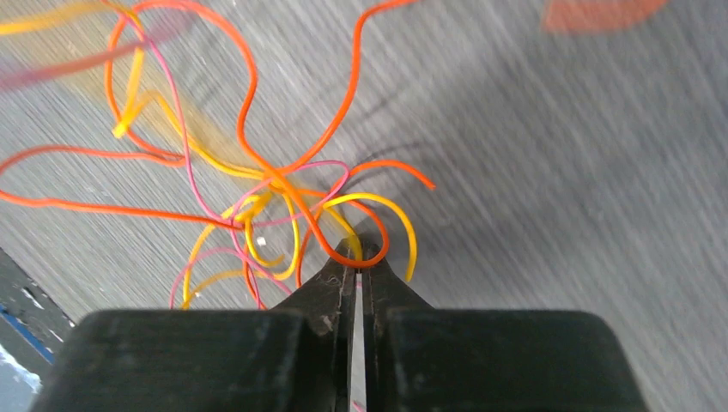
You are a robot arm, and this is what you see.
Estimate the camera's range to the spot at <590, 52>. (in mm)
roughly 100 millimeters
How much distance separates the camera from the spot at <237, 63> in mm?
roughly 135 millimeters
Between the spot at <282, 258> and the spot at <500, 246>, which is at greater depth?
the spot at <282, 258>
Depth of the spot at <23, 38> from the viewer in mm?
roughly 162 millimeters
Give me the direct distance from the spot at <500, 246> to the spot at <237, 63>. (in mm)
roughly 116 millimeters
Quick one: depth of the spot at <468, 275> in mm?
roughly 142 millimeters
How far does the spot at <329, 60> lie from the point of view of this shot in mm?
roughly 124 millimeters
